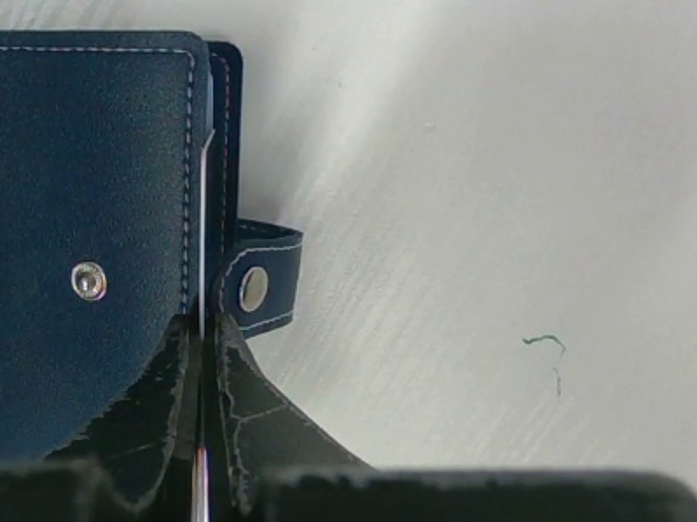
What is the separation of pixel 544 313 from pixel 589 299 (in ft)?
0.04

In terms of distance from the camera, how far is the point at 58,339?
0.15 metres

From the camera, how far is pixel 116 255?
5.86 inches

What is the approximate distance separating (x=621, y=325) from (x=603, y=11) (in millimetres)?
77

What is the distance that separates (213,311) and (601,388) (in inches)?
4.32

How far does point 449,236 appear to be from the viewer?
7.68 inches

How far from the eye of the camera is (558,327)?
0.20 m

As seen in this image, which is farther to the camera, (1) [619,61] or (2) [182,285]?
(1) [619,61]

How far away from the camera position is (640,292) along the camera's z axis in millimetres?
204

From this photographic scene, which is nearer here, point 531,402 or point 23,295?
point 23,295

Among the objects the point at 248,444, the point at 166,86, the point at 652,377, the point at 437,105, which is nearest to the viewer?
the point at 248,444

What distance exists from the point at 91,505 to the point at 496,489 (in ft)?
0.06

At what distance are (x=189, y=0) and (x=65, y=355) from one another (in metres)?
0.09

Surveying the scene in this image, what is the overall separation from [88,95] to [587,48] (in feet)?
0.39

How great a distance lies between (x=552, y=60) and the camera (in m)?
0.19

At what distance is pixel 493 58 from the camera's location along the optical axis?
0.19m

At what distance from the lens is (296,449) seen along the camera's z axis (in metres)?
0.08

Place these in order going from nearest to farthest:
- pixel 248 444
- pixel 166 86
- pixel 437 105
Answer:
pixel 248 444 → pixel 166 86 → pixel 437 105

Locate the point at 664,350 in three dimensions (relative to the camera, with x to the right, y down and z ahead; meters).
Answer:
(0.078, 0.022, 0.208)

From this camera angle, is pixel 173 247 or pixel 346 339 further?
pixel 346 339

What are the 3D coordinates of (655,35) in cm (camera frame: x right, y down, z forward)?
(7.1, -5.3, 19.1)

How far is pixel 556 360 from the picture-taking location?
205 millimetres

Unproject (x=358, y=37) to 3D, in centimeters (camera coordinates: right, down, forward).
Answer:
(0.2, -5.3, 18.2)
